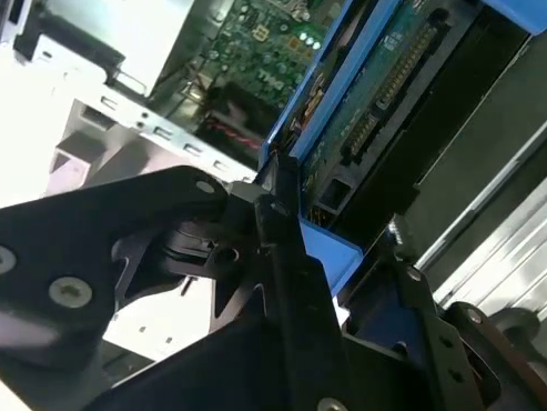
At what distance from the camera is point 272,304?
0.266ft

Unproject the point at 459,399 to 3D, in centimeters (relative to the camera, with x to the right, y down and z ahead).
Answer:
(3.3, 3.5, 7.6)

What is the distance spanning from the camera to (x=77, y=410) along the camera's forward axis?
0.062 meters

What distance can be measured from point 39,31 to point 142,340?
456 mm

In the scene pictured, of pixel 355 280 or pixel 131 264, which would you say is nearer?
pixel 131 264

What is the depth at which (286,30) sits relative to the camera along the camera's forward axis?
41.2 cm

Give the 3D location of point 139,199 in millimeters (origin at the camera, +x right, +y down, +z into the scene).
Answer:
(-28, -1, 94)

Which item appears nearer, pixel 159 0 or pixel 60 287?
pixel 60 287

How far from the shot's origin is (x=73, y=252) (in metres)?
0.074

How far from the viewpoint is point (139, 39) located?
287 mm

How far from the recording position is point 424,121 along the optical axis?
0.381ft

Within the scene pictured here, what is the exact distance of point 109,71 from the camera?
0.287 m

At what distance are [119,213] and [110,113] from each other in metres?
0.231

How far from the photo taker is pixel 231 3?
40.3cm

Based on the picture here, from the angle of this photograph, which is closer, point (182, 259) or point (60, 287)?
point (60, 287)

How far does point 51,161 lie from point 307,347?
0.505 m

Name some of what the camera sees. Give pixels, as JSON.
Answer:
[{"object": "disk", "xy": [407, 72]}]
